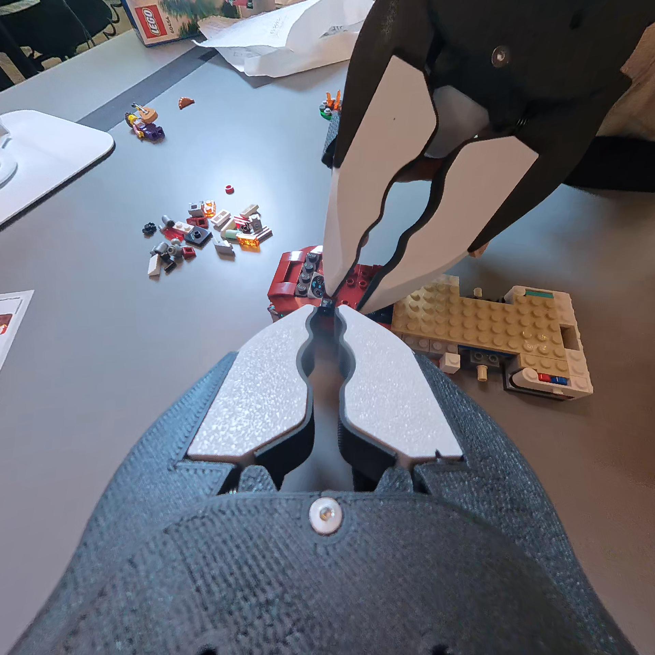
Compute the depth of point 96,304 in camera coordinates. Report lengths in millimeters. 195
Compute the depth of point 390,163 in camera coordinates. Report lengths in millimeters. 110
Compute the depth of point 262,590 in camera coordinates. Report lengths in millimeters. 41
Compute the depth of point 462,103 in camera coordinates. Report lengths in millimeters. 116
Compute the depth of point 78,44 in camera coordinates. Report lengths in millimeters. 1443
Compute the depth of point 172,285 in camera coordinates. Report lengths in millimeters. 203
